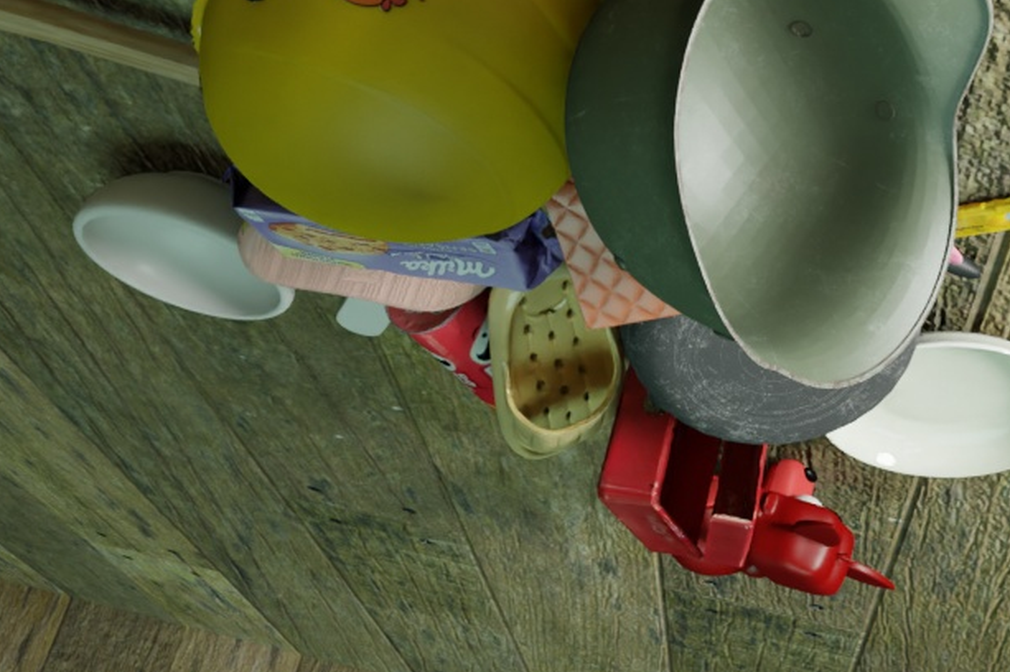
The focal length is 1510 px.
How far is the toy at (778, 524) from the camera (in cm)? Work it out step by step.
Edge pixels: (675, 556), (893, 588)
Real size ≈ 19.9 cm
Size in the image = sqrt((893 - 675)^2 + (588 - 556)^2) = 220 px
Depth = focal length * real size / size in the image = 1510 * 19.9 / 220 = 136.6 cm
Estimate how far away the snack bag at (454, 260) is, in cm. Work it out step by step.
Edge pixels: (235, 210), (562, 255)
Real size ≈ 20.8 cm
Size in the image = sqrt((562 - 235)^2 + (255 - 210)^2) = 330 px
Depth = focal length * real size / size in the image = 1510 * 20.8 / 330 = 95.2 cm
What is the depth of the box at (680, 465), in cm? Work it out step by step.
Edge pixels: (629, 371), (743, 569)
Real size ≈ 17.9 cm
Size in the image = sqrt((743 - 629)^2 + (569 - 371)^2) = 228 px
Depth = focal length * real size / size in the image = 1510 * 17.9 / 228 = 118.5 cm
